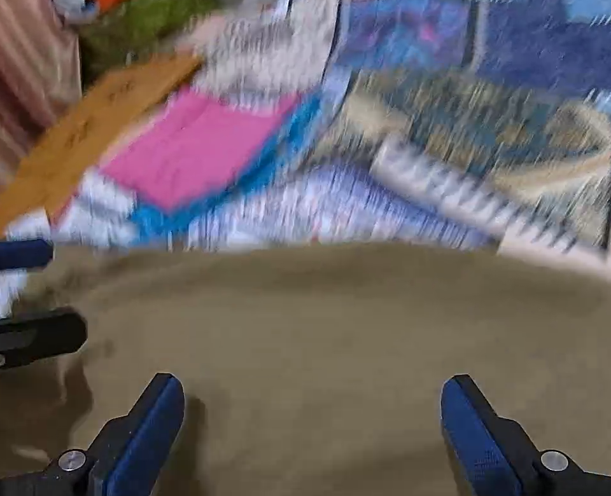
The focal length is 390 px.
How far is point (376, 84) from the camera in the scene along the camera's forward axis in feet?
1.010

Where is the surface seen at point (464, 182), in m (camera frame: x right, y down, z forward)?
(0.095, -0.041, 0.220)

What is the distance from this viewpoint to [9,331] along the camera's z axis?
10.8 centimetres

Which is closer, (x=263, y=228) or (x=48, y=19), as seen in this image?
(x=263, y=228)

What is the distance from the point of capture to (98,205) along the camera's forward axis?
41.0cm

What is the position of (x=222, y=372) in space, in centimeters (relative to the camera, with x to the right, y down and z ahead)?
(-3.4, 5.1, 15.3)

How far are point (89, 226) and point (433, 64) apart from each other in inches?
17.02

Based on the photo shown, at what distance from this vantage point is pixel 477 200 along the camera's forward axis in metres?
0.214

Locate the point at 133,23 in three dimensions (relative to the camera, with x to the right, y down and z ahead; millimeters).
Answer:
(-634, -849, 1196)

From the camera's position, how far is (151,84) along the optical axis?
2.260 feet

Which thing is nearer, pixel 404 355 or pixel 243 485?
pixel 243 485

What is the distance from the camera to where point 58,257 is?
0.212 metres

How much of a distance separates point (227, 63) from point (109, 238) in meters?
0.328

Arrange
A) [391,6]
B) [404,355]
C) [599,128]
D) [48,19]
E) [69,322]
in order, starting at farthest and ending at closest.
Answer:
1. [48,19]
2. [391,6]
3. [599,128]
4. [404,355]
5. [69,322]

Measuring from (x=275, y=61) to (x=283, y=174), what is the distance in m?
0.294

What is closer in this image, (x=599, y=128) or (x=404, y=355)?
(x=404, y=355)

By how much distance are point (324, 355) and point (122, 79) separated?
862mm

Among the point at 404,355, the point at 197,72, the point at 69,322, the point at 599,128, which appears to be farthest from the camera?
the point at 197,72

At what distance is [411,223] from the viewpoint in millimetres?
205

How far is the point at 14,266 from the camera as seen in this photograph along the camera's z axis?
162 millimetres

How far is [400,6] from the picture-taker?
1.511ft

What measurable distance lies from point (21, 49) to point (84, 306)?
1.710 m

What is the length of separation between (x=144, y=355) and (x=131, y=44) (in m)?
1.530
